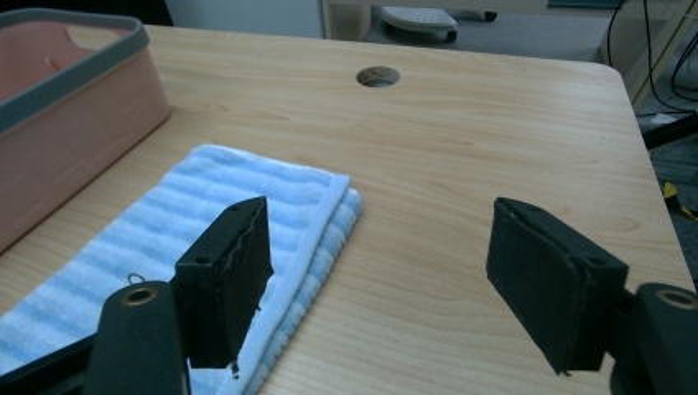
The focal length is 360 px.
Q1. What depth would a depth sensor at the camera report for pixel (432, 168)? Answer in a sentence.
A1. I'd estimate 11.4 inches.

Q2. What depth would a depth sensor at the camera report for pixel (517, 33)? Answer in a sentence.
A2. I'd estimate 69.1 inches.

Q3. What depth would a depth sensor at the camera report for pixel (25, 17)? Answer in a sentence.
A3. I'd estimate 14.6 inches.

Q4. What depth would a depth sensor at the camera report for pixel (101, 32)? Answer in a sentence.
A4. I'd estimate 13.7 inches.

